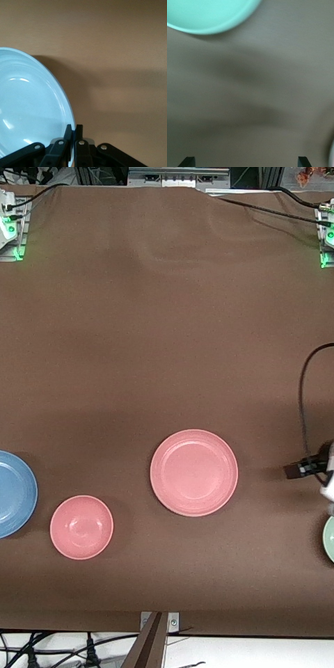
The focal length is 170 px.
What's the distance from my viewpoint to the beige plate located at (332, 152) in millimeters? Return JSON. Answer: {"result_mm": 271}
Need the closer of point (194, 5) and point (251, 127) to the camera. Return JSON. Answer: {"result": "point (194, 5)"}
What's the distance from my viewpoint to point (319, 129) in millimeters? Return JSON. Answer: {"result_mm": 279}
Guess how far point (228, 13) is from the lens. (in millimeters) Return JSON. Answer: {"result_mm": 207}
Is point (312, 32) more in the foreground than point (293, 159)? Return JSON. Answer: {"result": true}
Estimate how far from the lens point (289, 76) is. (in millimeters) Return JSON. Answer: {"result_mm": 255}
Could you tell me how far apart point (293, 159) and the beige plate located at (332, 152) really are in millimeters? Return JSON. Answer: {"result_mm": 66}
